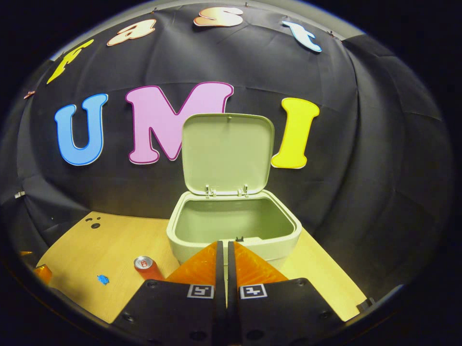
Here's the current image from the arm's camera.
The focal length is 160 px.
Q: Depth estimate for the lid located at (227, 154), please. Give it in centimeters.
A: 31.1
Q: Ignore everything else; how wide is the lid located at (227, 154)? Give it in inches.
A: 7.4
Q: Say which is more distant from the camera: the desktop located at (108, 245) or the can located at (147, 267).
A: desktop
